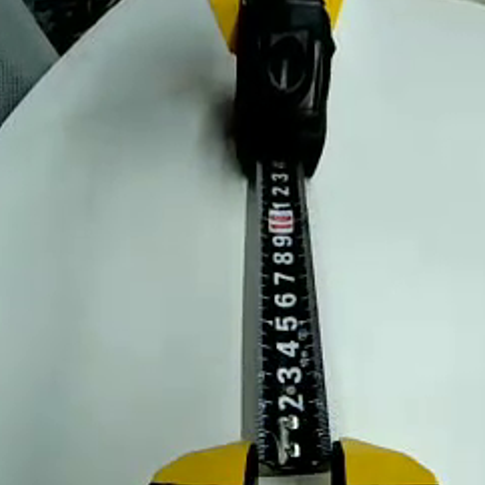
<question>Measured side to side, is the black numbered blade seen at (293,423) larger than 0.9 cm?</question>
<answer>yes</answer>
